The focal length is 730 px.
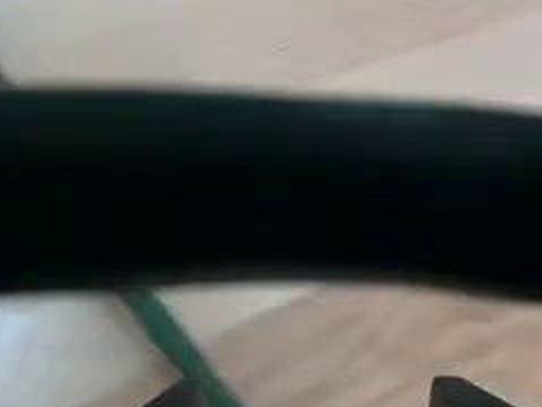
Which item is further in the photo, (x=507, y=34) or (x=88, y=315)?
(x=507, y=34)

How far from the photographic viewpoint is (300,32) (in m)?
0.173

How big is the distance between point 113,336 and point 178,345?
1.2cm

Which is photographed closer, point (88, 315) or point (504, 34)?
point (88, 315)

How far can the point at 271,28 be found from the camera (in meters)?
0.172

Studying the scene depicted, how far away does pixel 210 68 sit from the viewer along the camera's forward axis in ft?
0.533

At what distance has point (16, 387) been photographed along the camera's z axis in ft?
0.402

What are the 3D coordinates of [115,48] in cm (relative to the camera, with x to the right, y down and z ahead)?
(-3.3, -3.2, 15.8)

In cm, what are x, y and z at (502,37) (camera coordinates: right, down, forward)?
(5.8, -4.2, 19.1)

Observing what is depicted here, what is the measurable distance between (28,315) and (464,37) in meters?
0.125

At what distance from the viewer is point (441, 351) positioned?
14.7cm

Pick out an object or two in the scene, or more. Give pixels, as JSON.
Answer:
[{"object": "dark cable", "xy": [255, 192]}]

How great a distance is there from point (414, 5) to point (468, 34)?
1.5 centimetres

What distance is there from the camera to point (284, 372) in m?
0.136

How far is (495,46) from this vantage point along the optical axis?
18.9 cm

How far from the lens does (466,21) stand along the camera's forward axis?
18.9cm
